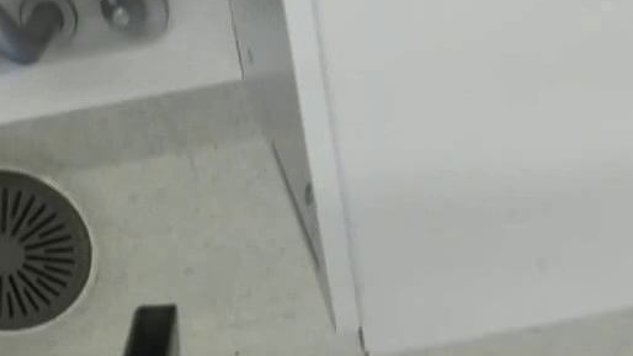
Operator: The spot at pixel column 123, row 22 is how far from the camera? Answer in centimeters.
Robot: 60.2cm.
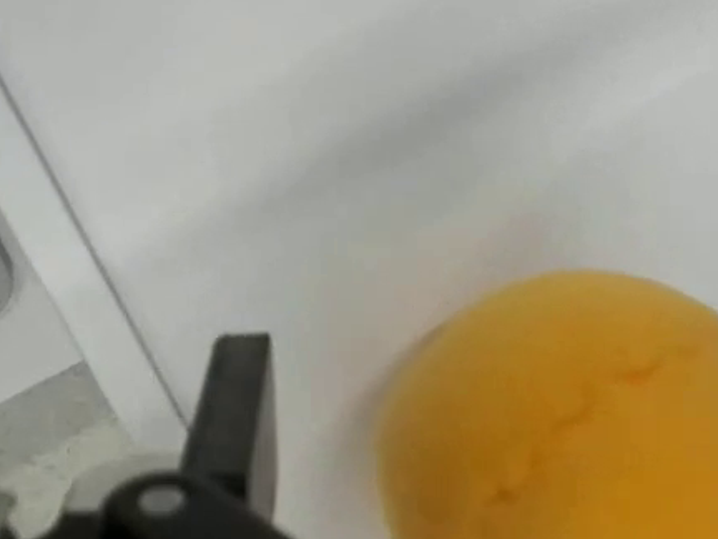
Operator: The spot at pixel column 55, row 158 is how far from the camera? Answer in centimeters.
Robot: 18.9cm.
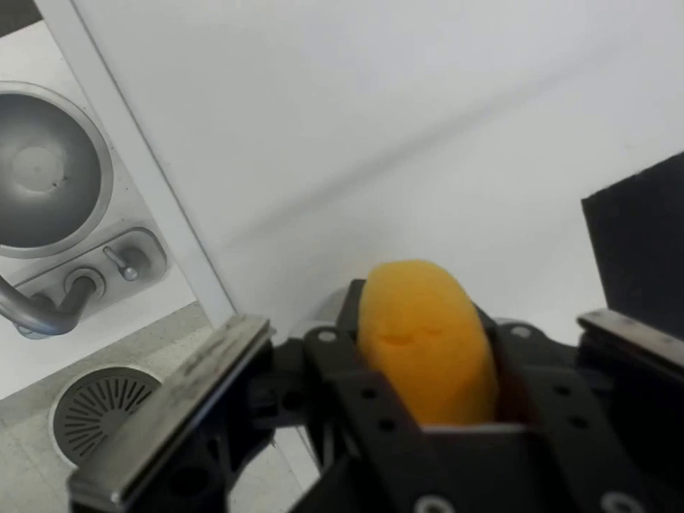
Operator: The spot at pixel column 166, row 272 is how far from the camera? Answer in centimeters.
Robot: 53.5cm.
